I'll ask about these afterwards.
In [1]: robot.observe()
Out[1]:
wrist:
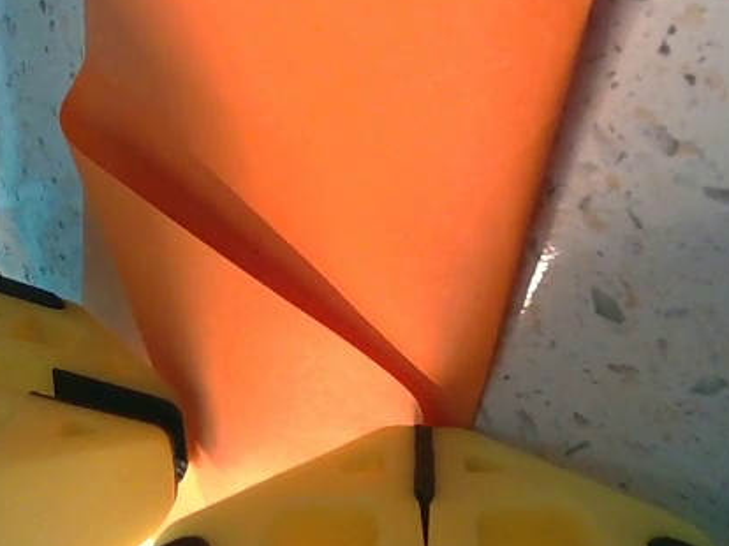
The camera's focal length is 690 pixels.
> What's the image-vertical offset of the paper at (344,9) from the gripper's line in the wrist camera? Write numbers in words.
six centimetres up
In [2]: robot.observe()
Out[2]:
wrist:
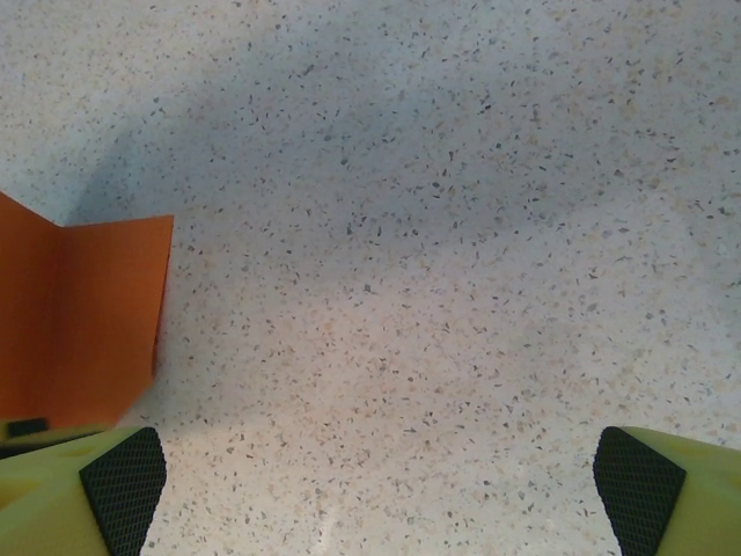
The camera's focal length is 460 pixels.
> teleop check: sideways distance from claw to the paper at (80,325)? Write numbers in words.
eighteen centimetres to the left
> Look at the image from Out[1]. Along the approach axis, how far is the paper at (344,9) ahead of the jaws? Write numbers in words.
two centimetres
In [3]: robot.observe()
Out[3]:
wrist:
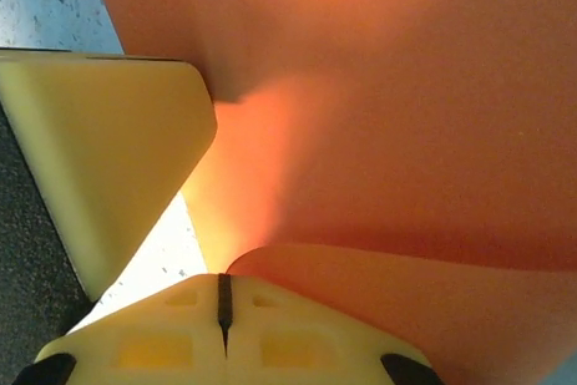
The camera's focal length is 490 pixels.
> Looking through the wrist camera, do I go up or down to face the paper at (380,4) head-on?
up
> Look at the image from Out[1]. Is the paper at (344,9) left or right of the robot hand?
left
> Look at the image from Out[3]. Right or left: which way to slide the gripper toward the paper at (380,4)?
right
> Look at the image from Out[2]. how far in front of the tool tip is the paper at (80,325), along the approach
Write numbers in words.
seventeen centimetres
